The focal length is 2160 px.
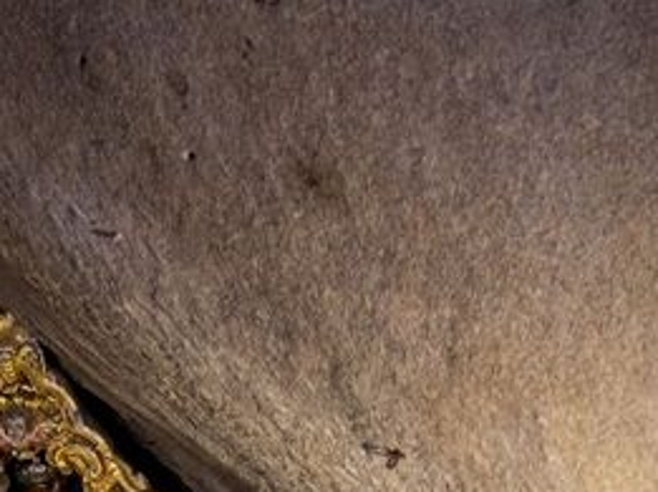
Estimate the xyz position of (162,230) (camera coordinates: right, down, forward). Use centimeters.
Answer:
(-29, -3, 382)

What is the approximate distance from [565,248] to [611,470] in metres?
0.36

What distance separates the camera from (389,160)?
3352 millimetres

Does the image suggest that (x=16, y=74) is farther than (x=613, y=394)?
Yes

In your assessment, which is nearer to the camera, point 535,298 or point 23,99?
point 535,298

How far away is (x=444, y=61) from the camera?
322 centimetres

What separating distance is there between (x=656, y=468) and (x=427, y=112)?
0.63 meters

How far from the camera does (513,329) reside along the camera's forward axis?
3.33m

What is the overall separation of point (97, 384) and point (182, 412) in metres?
0.97

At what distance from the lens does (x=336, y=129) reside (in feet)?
11.1

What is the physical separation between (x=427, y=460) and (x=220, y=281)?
0.50m

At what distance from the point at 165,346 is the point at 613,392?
1145mm

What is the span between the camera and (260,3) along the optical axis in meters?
3.37

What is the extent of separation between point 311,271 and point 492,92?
547mm

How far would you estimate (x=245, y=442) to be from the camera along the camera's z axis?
422cm

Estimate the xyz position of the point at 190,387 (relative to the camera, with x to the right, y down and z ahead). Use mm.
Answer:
(-270, 274, 4193)

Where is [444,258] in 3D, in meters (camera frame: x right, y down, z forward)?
(0.18, 0.02, 3.36)

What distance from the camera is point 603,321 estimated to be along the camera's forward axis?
3202 mm

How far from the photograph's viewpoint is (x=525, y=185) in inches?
126

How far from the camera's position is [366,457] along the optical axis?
3735 millimetres
